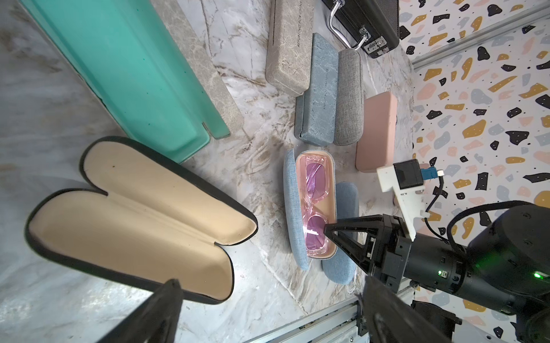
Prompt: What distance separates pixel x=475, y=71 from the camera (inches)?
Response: Roughly 25.1 inches from the viewpoint.

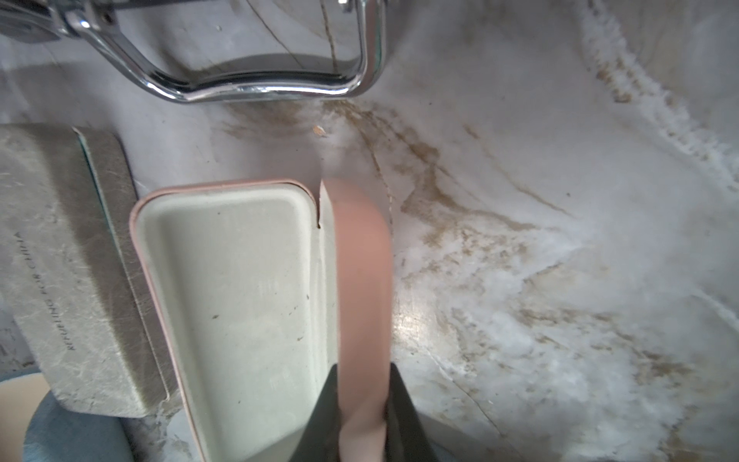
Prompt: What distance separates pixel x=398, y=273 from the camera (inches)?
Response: Roughly 5.4 inches from the viewpoint.

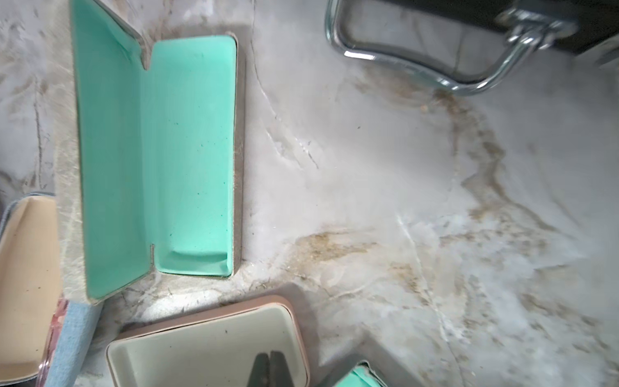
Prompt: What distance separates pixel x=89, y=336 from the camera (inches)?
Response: Roughly 7.2 inches from the viewpoint.

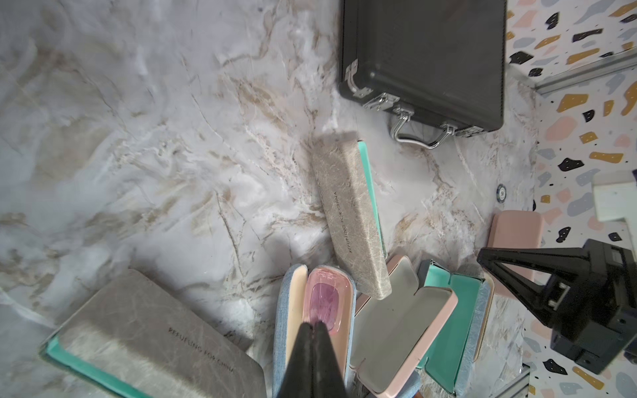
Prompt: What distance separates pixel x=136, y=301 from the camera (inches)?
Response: Roughly 6.3 inches from the viewpoint.

